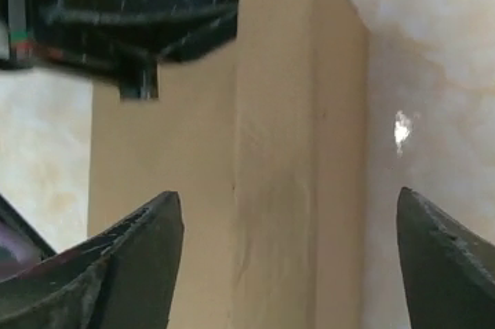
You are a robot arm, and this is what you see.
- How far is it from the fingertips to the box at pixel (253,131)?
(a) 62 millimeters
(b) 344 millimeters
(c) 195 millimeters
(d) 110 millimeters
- (a) 62 millimeters
